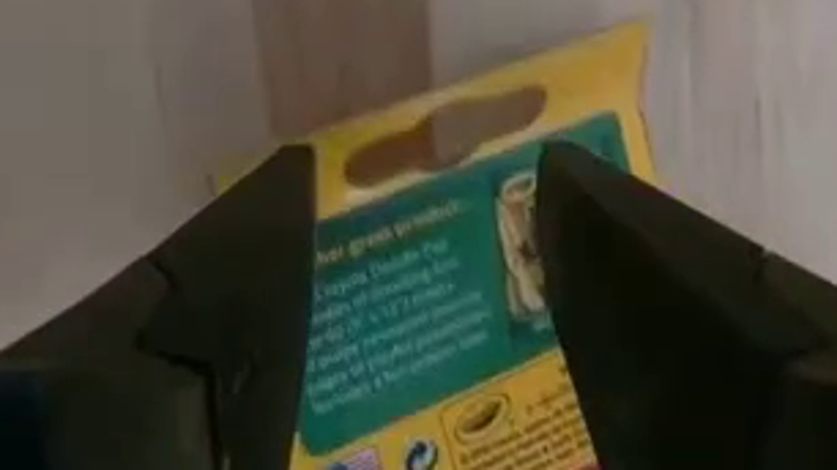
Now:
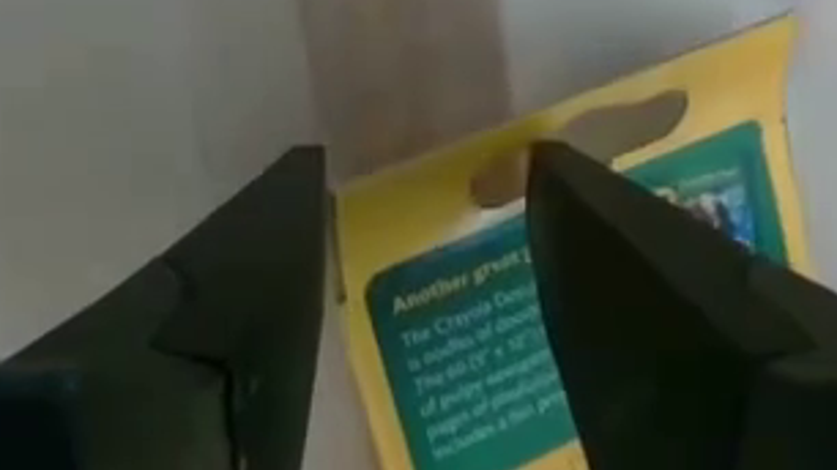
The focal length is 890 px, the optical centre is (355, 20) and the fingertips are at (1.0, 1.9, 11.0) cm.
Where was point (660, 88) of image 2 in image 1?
[521, 83]
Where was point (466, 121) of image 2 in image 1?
[381, 96]
